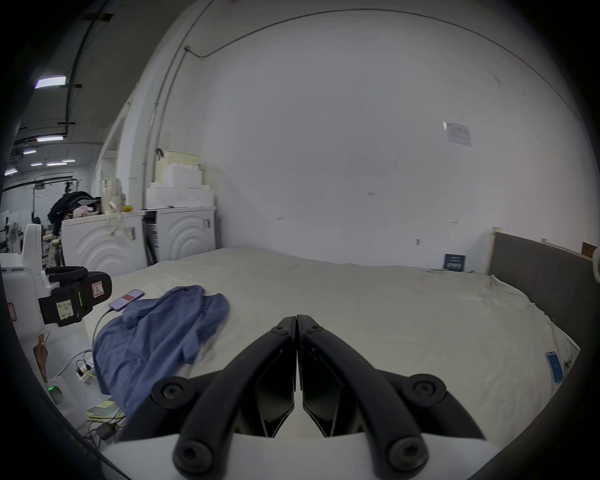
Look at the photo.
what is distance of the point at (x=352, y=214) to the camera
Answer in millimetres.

1138 mm.

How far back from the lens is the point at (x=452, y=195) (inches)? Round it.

34 in.

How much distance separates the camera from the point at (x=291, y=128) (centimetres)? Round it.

119 cm.

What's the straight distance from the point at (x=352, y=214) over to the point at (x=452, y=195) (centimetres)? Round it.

72 cm.

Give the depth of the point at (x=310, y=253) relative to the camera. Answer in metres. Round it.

1.28 m.

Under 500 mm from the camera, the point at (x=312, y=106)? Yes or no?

No.

